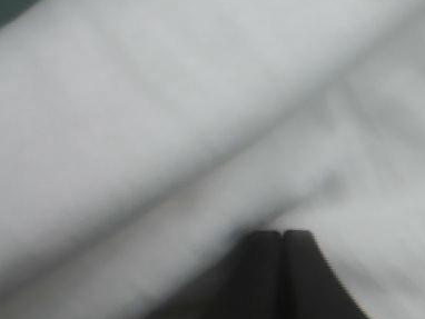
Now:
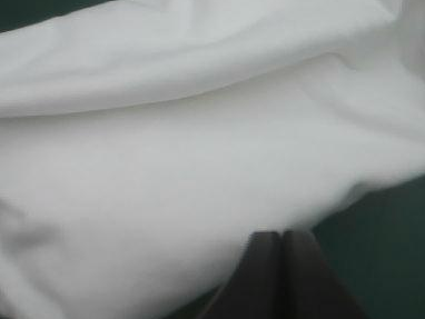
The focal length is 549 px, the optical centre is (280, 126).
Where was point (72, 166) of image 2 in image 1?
out of view
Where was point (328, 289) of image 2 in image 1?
on the gripper
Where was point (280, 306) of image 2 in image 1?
on the gripper
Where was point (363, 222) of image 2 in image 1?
out of view
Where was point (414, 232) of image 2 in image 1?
out of view
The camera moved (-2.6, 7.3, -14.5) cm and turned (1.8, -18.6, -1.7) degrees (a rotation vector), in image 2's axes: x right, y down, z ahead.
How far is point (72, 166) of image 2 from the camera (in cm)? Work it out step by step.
Same point in image 1: out of view, so can't triangulate
Depth by eye ≈ 23.9 cm
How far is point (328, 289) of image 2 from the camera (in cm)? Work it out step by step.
Same point in image 1: it moves with the camera, so can't triangulate
Depth by eye ≈ 9.1 cm
